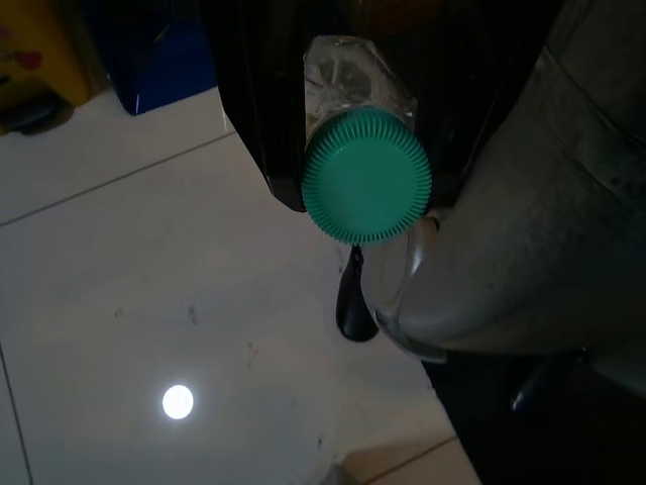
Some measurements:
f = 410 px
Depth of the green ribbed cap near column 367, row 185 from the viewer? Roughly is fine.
90 mm.

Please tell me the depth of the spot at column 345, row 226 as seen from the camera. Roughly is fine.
That's 97 mm.

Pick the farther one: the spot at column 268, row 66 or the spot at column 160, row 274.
Farther: the spot at column 160, row 274

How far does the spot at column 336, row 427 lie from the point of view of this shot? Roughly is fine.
About 572 mm.

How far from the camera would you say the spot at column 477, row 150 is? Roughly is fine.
I'd say 85 mm.

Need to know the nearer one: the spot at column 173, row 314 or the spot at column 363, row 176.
The nearer one is the spot at column 363, row 176.

